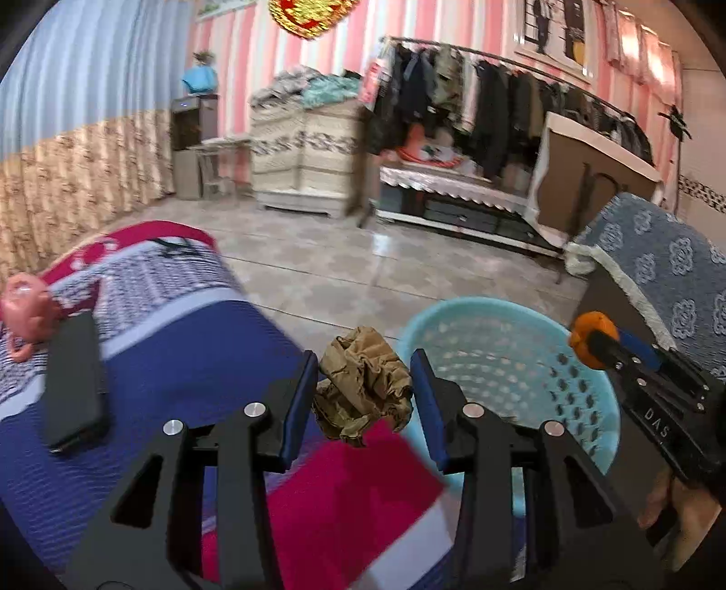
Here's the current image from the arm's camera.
From the look of it, pixel (x=508, y=381) is 34.1 cm from the camera.
Of pixel (x=192, y=448) and pixel (x=472, y=243), the shallower in depth is pixel (x=192, y=448).
The distance between the lens and pixel (x=428, y=62) is 123.1 cm.
The range offset of pixel (x=410, y=434) beyond pixel (x=425, y=505) is 4.8 cm.
Seen from the camera, pixel (x=164, y=114) lies at a depth of 177.1 cm.
Between pixel (x=472, y=243) and pixel (x=428, y=62), the distance is 124.4 cm.
